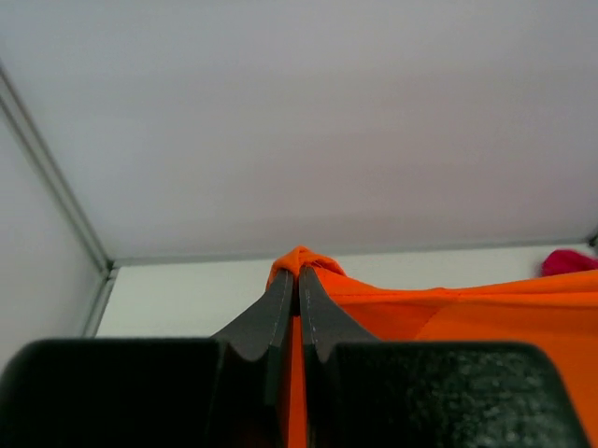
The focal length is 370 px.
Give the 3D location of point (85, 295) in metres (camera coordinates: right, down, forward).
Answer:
(-0.457, 0.139, 0.772)

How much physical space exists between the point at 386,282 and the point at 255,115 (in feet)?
1.42

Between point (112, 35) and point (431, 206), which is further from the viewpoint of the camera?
point (431, 206)

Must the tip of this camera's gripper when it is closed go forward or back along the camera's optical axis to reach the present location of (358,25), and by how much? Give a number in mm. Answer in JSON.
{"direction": "forward", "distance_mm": 382}

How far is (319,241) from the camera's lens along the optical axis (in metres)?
0.84

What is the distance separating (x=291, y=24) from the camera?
524mm

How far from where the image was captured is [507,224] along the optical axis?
852 millimetres

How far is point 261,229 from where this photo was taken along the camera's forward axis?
804mm

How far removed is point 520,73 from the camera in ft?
1.97

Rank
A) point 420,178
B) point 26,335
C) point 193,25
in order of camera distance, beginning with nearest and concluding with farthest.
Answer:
point 193,25 → point 26,335 → point 420,178

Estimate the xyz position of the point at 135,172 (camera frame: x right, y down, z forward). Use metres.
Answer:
(-0.309, -0.108, 0.680)

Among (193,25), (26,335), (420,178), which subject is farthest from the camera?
(420,178)

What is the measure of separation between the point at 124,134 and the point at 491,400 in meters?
0.70

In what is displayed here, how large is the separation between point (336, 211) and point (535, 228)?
49.6 centimetres

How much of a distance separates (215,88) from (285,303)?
554 millimetres

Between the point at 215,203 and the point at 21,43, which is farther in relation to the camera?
the point at 215,203

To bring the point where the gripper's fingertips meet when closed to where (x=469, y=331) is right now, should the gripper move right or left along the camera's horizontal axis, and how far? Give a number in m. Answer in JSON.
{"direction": "right", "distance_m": 0.100}

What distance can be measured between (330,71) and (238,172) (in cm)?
24.7

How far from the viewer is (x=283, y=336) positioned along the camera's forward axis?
8.1cm

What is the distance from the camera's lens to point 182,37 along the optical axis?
527 millimetres

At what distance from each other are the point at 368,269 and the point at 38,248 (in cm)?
63.3

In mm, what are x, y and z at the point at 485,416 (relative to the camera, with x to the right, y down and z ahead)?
(15, 15, 29)

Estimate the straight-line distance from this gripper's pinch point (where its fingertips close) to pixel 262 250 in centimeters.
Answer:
70.7

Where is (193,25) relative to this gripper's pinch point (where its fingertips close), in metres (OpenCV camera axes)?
(-0.150, -0.308, 0.367)

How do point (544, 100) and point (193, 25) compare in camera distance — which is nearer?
point (193, 25)

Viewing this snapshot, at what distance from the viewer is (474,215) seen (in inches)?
32.40

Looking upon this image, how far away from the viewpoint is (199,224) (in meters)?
0.78
